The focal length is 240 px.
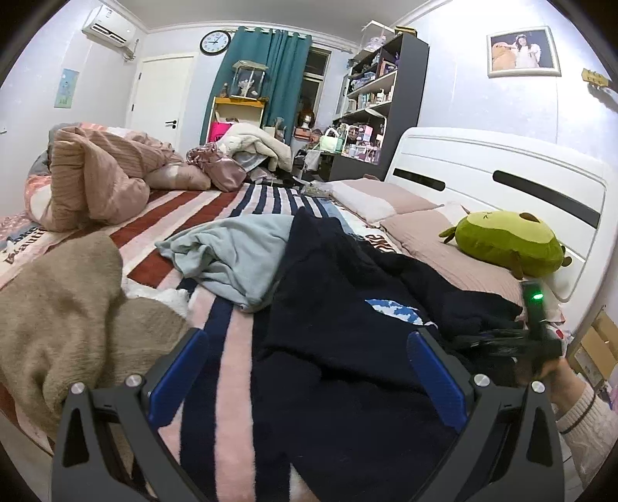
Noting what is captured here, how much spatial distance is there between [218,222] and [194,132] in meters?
2.866

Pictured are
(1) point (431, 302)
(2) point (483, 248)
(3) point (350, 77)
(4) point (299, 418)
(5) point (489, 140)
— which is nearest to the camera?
(4) point (299, 418)

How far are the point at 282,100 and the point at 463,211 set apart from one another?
256.2 centimetres

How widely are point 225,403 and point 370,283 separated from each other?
13.50 inches

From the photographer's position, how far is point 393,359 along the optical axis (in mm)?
278

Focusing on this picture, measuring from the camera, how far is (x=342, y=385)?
23.8 cm

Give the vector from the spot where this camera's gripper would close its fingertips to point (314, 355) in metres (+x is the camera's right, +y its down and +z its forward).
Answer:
(0.007, 0.071, 0.121)

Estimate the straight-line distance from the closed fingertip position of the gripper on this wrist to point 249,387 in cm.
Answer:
15.3

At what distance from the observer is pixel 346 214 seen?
108.9cm

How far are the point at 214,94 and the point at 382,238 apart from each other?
9.096 ft

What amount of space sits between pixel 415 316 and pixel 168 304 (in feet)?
1.256

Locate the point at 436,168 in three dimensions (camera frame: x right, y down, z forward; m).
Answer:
(0.710, -0.514, 1.100)

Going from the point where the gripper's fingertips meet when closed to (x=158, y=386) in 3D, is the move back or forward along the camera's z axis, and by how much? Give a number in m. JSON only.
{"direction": "back", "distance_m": 0.067}

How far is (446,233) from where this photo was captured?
0.648 metres

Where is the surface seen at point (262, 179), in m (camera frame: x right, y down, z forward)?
(-0.377, -0.687, 1.884)

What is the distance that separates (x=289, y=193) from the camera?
1.277 meters

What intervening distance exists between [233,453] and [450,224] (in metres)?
0.921

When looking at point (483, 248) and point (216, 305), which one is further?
point (483, 248)

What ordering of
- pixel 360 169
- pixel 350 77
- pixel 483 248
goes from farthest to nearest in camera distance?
1. pixel 350 77
2. pixel 360 169
3. pixel 483 248

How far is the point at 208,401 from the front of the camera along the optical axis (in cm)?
19.5

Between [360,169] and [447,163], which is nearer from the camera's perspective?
[447,163]

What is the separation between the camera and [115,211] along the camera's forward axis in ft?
1.510

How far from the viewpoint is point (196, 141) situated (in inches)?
99.67

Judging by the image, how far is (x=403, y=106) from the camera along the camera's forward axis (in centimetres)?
137.4

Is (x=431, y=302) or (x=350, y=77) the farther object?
(x=350, y=77)

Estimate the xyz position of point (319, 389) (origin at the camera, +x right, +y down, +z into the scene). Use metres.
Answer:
(0.012, 0.136, 0.227)

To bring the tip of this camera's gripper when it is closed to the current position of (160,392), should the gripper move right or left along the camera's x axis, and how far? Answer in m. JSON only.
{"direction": "left", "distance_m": 0.052}
